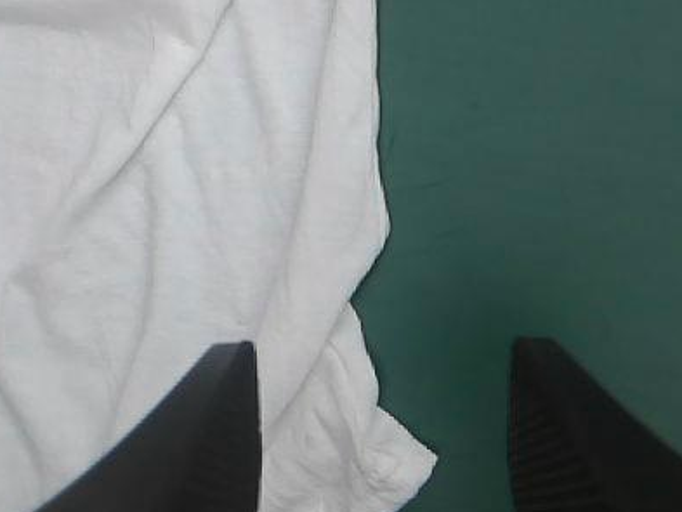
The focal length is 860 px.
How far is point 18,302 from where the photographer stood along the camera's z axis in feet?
1.217

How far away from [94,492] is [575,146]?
0.956 feet

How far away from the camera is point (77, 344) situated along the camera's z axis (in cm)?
36.5

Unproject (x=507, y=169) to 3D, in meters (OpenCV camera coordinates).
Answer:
(0.068, -0.035, 0.346)

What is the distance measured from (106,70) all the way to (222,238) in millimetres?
92

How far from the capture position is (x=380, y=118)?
1.161 ft

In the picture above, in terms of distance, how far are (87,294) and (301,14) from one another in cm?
14.8

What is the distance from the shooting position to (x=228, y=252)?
0.356 m

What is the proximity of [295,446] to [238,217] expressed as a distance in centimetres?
9.4

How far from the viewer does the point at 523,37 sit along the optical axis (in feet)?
1.139

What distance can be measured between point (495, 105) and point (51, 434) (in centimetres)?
22.6

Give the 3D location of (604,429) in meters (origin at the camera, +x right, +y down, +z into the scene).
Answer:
(0.028, 0.018, 0.093)

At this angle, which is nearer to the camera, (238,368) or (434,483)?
(238,368)

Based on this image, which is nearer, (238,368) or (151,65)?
(238,368)

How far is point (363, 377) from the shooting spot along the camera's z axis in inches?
13.65

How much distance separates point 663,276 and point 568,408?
0.852 ft

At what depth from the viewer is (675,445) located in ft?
1.094

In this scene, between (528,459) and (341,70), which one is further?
(341,70)

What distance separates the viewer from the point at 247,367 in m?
0.114

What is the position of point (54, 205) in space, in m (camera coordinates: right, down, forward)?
(-0.123, -0.022, 0.372)

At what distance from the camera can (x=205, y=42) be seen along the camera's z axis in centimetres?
36.5
